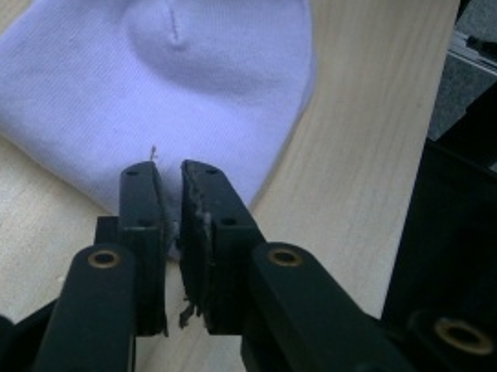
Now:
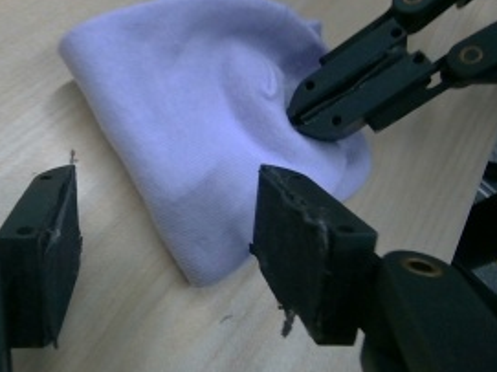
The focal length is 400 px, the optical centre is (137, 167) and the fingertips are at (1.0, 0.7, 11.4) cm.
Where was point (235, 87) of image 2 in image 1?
[148, 53]
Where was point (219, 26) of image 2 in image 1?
out of view
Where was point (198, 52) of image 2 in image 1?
[101, 34]
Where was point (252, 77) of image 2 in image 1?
[157, 36]
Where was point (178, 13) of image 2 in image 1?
[55, 9]
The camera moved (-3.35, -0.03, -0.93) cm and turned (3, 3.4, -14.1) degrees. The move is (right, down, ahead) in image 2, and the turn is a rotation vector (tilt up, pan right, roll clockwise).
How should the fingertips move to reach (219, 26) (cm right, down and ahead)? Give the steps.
Match in image 1: out of view, so can't triangulate
Depth by eye ≈ 13.0 cm
Right of the camera = (x − centre x) × depth ÷ focal length = (219 − 137) × 13.0 ÷ 400 = 2.7 cm
Down from the camera = (y − centre y) × depth ÷ focal length = (26 − 167) × 13.0 ÷ 400 = -4.6 cm
From the fingertips = (right, down, depth) − fingertips = (2.7, -4.6, 13.0) − (1.0, 0.7, 11.4) = (1.7, -5.3, 1.6) cm
Would closing now pinch that exact spot? no
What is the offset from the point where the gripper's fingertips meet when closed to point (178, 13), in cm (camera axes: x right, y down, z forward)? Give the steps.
Match in image 1: (55, 9)
Lens distortion: small
Corrected for the turn = (55, 9) rotated by (-3, -3.4, 14.1) degrees = (70, 13)
Disparity in x = 70 − 178 = -108 px
Pixels from centre = 70 − 137 = -67 px
Depth = (focal length × move right − pixels from centre × move ahead) ÷ disparity = (400 × (-3.35) − (-67) × (-0.93)) ÷ (-108) = (-1340 − 62.31) ÷ (-108) = -1402.31 ÷ (-108) = 13.0 cm
Right of the camera = (x − centre x) × depth ÷ focal length = (178 − 137) × 13.0 ÷ 400 = 1.3 cm
Down from the camera = (y − centre y) × depth ÷ focal length = (13 − 167) × 13.0 ÷ 400 = -5.0 cm
From the fingertips = (right, down, depth) − fingertips = (1.3, -5.0, 13.0) − (1.0, 0.7, 11.4) = (0.3, -5.7, 1.6) cm
Would closing now pinch that exact spot? no
